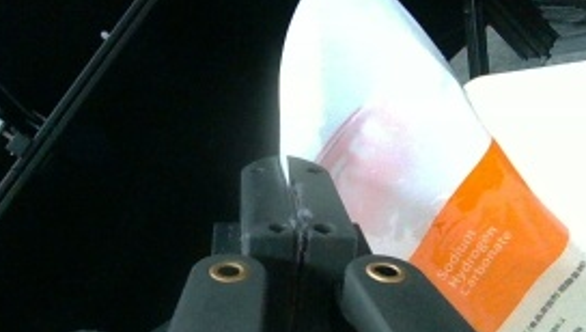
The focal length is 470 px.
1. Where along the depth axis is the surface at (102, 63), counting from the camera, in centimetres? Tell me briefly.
The surface at (102, 63) lies at roughly 97.8 centimetres from the camera.
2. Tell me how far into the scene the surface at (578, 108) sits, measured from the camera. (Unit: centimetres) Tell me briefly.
The camera sees the surface at (578, 108) at a depth of 44.5 centimetres.
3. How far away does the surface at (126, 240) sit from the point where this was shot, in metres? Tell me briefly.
The distance between the lens and the surface at (126, 240) is 1.048 metres.
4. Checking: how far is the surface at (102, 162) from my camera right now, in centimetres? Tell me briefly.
The camera sees the surface at (102, 162) at a depth of 100.2 centimetres.
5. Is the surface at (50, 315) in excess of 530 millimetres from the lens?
yes
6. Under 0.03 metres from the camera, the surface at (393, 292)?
no
